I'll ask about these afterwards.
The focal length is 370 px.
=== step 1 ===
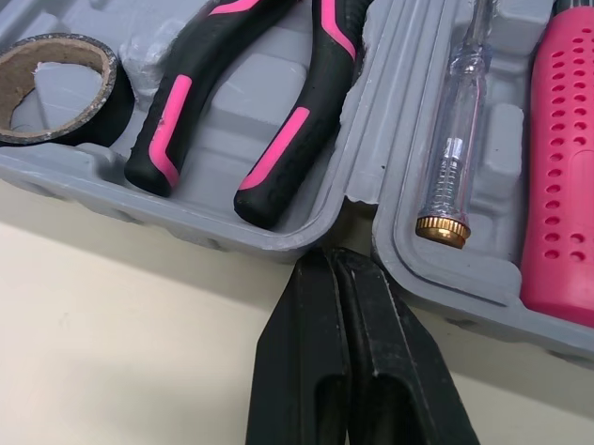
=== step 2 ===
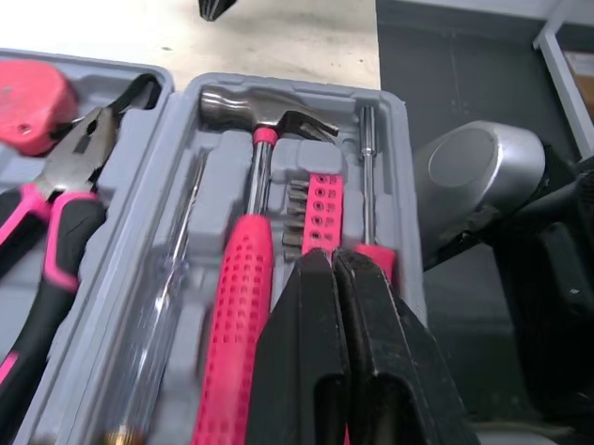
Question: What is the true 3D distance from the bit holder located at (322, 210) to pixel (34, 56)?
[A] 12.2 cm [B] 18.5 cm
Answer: [B] 18.5 cm

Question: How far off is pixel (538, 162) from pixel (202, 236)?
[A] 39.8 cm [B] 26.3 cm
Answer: [B] 26.3 cm

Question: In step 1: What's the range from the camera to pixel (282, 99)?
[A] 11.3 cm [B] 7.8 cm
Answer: [A] 11.3 cm

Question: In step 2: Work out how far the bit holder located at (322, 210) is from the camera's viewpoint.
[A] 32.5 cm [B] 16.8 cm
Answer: [B] 16.8 cm

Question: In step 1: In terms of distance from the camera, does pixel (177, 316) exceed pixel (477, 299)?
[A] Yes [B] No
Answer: [A] Yes

